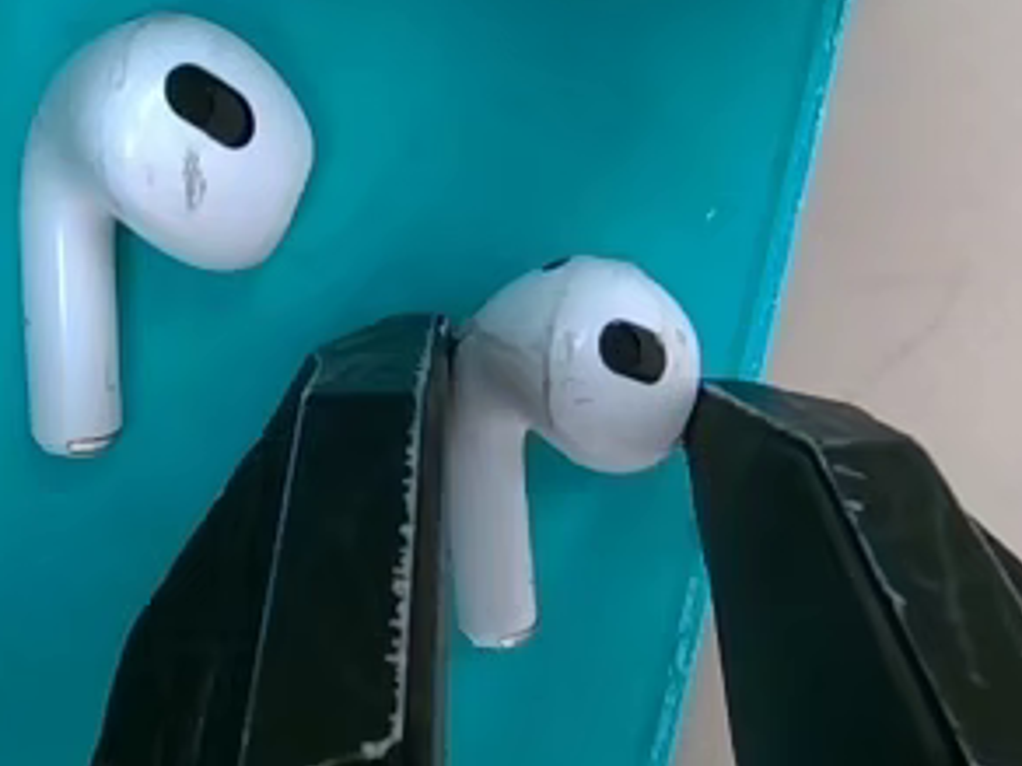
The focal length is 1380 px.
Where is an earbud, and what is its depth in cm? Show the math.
Position in the image: (173, 134)
Endpoints: (26, 323), (255, 55)
Size in the image = sqrt((255 - 26)^2 + (323 - 55)^2) = 353 px
Physical size ≈ 2.6 cm
Depth = focal length * physical size / size in the image = 1380 * 2.6 / 353 = 10.2 cm
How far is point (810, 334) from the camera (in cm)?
11.7
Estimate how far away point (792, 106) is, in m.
0.110
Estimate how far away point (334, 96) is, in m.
0.104
